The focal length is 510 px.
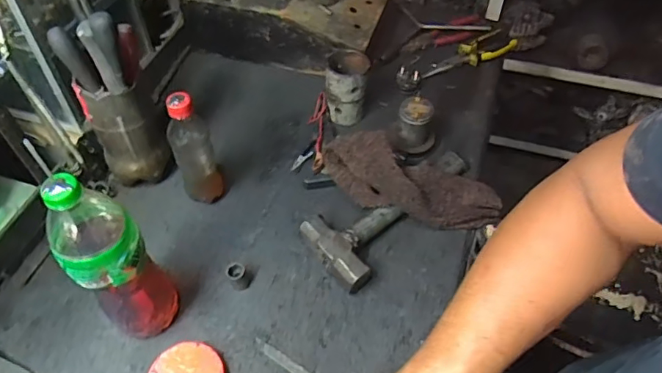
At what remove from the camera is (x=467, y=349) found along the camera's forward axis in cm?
41.2

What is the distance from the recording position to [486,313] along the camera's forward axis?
0.418m

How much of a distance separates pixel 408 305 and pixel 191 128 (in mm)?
366

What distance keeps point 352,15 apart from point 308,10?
3.29 inches

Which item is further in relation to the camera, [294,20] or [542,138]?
[542,138]

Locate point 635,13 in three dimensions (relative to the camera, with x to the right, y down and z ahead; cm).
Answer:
(83.7, -47.5, 140.1)

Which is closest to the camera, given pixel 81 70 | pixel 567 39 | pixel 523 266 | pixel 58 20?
pixel 523 266

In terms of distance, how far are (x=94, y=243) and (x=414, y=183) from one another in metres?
0.409

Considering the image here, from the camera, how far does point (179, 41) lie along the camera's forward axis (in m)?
0.995

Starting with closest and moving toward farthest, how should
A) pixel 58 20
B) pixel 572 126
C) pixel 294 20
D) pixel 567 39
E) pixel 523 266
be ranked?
pixel 523 266 < pixel 58 20 < pixel 294 20 < pixel 567 39 < pixel 572 126

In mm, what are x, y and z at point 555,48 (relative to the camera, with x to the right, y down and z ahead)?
(657, -402, 1492)

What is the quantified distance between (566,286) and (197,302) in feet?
1.483

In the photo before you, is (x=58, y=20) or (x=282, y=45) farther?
(x=282, y=45)

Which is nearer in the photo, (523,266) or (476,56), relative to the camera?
(523,266)

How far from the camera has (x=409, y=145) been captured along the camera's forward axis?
799 millimetres

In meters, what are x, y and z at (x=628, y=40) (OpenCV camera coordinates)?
(0.830, -0.408, 1.424)

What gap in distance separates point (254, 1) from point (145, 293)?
54.0 centimetres

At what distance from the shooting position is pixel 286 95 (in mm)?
934

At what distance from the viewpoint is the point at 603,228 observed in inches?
15.94

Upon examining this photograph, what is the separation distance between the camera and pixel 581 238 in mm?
408

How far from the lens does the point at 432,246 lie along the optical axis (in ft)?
2.374

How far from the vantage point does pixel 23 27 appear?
69.4 centimetres

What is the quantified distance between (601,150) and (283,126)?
0.579 m
